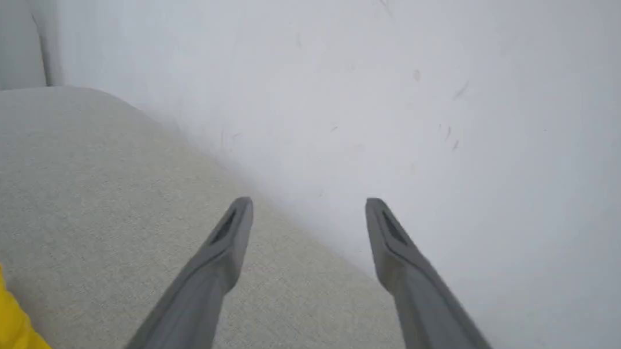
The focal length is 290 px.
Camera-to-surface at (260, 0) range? around 0.466 meters
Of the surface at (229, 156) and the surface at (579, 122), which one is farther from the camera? the surface at (229, 156)
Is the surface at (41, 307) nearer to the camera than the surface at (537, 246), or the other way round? the surface at (41, 307)
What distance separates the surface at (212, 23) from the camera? around 0.536 meters
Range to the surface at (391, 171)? around 0.457 meters
